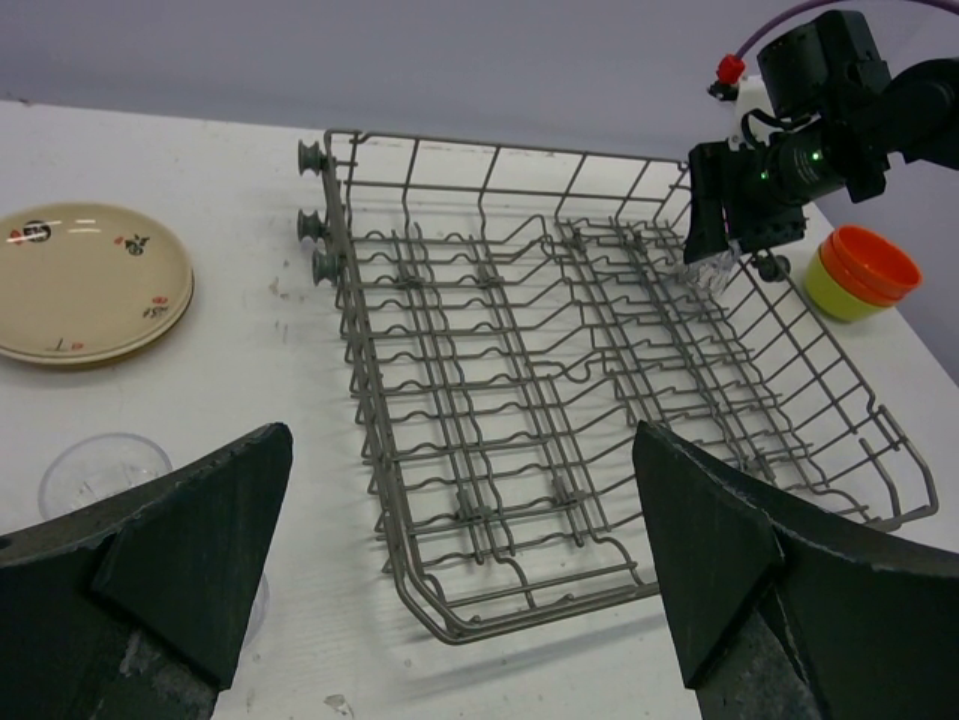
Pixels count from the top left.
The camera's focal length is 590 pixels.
[request] A hand reaching in from which edge of the photo is more likely to knock the black knob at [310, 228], right or left?
[reply] left
[request] Between saying the black knob is on the photo's right and saying it is on the photo's left, which is the mistake, the second or the first?
[reply] the first
